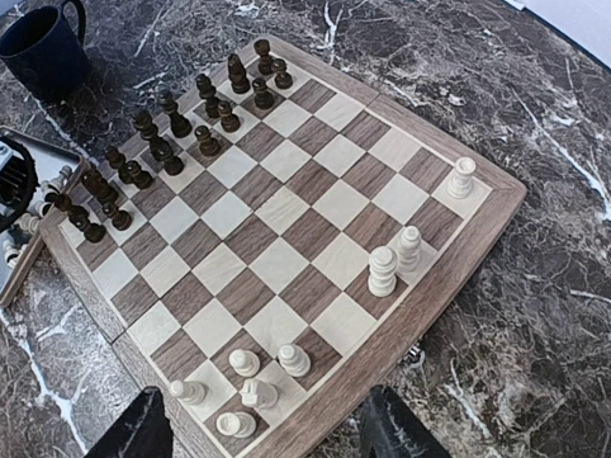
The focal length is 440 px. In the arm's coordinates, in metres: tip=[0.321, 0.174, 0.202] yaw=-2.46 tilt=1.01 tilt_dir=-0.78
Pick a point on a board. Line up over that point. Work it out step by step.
Board: pixel (244, 250)
Spot straight below the gripper: (314, 418)
Gap right in the image: about -0.044 m
Gap up in the image: about 0.116 m
Image right, in the arm's axes = (cos(yaw), sin(yaw)) = (cos(-2.46), sin(-2.46)) = (-0.777, -0.630)
Image up, in the arm's axes = (-sin(yaw), cos(yaw)) = (0.630, -0.777)
Move = gap right * image right + gap up * image up = -0.044 * (-0.777, -0.630) + 0.116 * (0.630, -0.777) = (0.107, -0.062) m
New position = tip + move = (0.321, 0.174) + (0.107, -0.062) = (0.428, 0.112) m
Length of the move = sqrt(0.107^2 + (-0.062)^2) = 0.124 m
Lined up already (within 0.02 m)? 0.124 >= 0.02, so no
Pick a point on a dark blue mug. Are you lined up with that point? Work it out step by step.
Dark blue mug: pixel (41, 50)
Spot straight below the gripper: (314, 418)
Gap right in the image: about -0.262 m
Gap up in the image: about 0.334 m
Image right, in the arm's axes = (cos(yaw), sin(yaw)) = (cos(-2.46), sin(-2.46)) = (-0.777, -0.630)
Image up, in the arm's axes = (-sin(yaw), cos(yaw)) = (0.630, -0.777)
Move = gap right * image right + gap up * image up = -0.262 * (-0.777, -0.630) + 0.334 * (0.630, -0.777) = (0.414, -0.094) m
New position = tip + move = (0.321, 0.174) + (0.414, -0.094) = (0.735, 0.080) m
Length of the move = sqrt(0.414^2 + (-0.094)^2) = 0.425 m
Lined up (within 0.02 m)? 0.425 >= 0.02, so no
